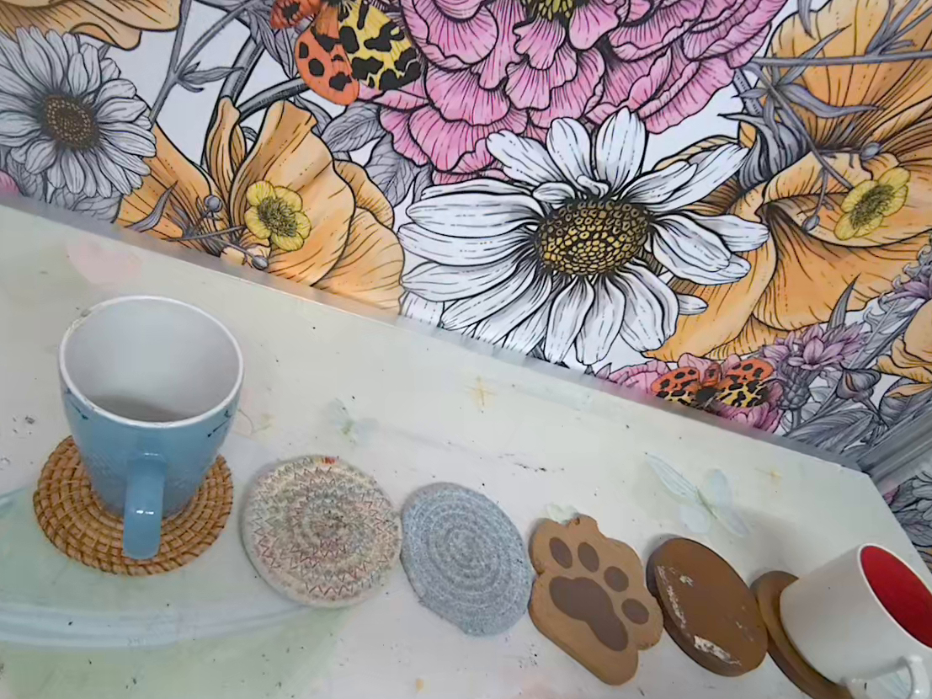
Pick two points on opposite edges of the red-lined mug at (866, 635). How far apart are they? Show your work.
Real size ≈ 11.1 cm
Opposite edges: (826, 676), (923, 580)
Apparent size = √((923 − 826)² + (676 − 580)²) = 136 px
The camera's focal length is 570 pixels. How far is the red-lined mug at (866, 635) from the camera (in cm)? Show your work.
Depth = focal length × real size ÷ apparent size = 570 × 11.1 ÷ 136 = 46.5 cm
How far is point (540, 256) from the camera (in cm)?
54.7
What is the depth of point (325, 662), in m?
0.332
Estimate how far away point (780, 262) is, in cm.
56.2
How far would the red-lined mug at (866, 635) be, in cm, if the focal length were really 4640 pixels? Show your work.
Depth = focal length × real size ÷ apparent size = 4640 × 11.1 ÷ 136 = 378.7 cm
